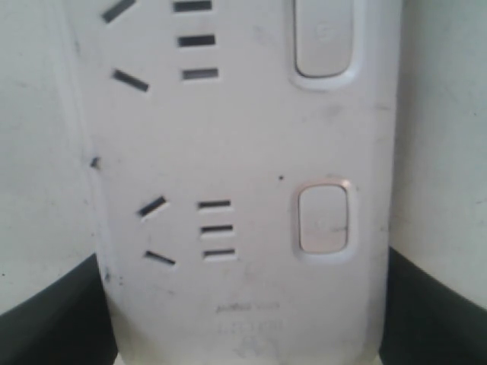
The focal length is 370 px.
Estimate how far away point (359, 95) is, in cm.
6.8
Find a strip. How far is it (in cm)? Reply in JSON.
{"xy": [243, 145], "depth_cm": 7.1}
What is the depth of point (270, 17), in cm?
6.4
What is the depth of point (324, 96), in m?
0.068
